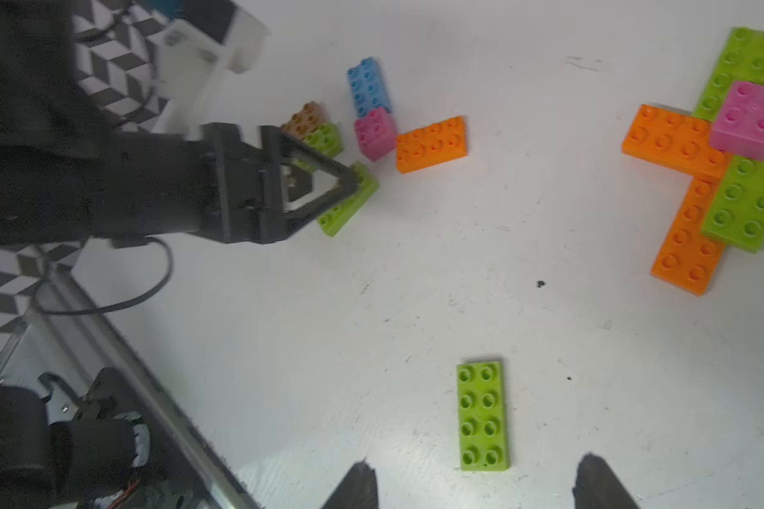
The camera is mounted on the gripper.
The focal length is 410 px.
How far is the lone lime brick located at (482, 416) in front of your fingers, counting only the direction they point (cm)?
Approx. 12.5 centimetres
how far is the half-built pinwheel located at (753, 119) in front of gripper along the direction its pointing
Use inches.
Approx. 6.8 inches
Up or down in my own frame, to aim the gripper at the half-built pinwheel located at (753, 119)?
Up
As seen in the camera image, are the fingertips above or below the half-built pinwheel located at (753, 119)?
Below
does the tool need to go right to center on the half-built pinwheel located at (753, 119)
Yes
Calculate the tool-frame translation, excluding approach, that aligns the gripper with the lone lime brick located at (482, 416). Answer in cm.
Right: 2.9 centimetres, down: 12.5 centimetres
